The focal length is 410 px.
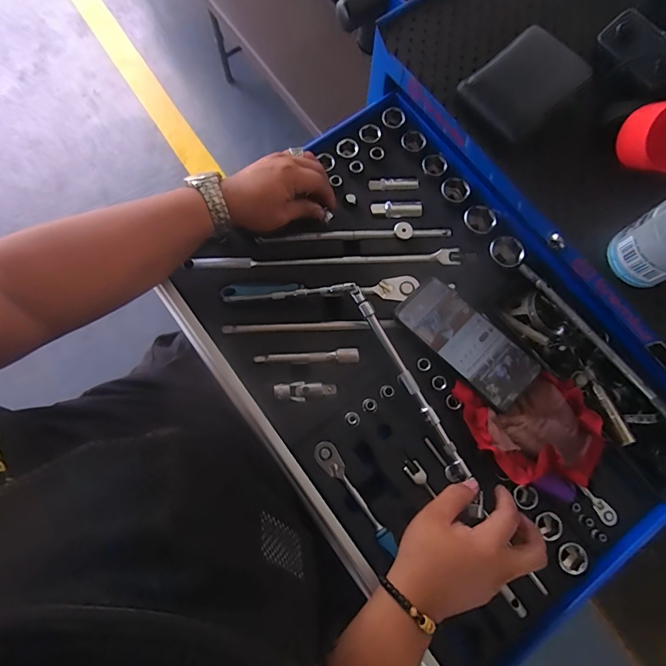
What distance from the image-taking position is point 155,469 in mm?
206

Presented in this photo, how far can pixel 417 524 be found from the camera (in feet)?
1.255

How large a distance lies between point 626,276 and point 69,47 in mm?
2130

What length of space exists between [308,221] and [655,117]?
1.209 ft

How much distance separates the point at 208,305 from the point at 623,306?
0.462 meters

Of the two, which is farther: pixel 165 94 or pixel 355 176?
pixel 165 94

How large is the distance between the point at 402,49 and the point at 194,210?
313 millimetres

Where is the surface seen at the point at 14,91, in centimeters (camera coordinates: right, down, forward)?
(-127.6, -96.7, 164.5)

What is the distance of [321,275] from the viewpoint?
0.503 metres

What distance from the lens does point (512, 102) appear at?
0.440 meters

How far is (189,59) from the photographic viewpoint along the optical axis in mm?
1619

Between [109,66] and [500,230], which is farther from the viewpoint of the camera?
[109,66]

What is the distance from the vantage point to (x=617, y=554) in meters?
0.420

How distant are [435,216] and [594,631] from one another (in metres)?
1.311

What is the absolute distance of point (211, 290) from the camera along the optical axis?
492 millimetres

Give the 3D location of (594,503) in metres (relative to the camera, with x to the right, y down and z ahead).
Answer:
(0.283, 0.185, 0.444)

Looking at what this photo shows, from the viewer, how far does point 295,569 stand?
0.271 meters

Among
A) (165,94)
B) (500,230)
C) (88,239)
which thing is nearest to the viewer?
(88,239)

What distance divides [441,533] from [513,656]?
16.7cm

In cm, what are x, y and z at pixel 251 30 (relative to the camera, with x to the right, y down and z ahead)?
(-27.8, -102.7, 139.5)

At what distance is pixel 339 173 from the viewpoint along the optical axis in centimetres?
52.5

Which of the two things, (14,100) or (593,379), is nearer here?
(593,379)

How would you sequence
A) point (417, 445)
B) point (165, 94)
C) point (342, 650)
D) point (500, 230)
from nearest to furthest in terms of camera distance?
point (342, 650)
point (417, 445)
point (500, 230)
point (165, 94)
